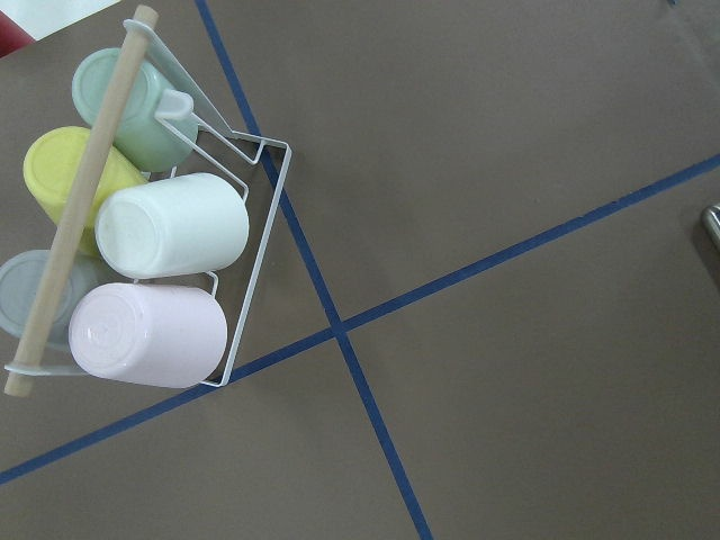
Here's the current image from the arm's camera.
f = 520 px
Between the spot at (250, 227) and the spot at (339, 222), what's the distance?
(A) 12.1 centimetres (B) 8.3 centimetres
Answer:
B
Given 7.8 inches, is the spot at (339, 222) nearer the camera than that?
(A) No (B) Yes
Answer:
A
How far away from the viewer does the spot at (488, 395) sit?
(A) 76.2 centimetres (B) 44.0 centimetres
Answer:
B
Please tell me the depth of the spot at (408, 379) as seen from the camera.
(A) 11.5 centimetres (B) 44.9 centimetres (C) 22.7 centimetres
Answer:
B
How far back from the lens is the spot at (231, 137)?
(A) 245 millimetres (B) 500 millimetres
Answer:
B
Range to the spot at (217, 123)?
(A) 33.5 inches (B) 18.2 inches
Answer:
B
